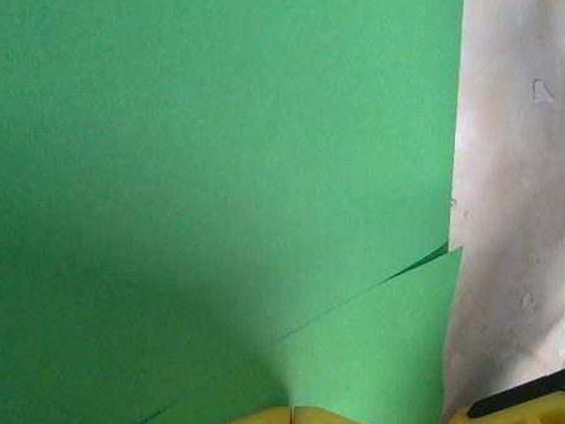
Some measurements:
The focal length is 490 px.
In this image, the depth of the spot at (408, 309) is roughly 112 mm.
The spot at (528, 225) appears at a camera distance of 154 mm.
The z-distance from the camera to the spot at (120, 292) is 63 mm.
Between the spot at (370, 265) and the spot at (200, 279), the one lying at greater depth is the spot at (370, 265).
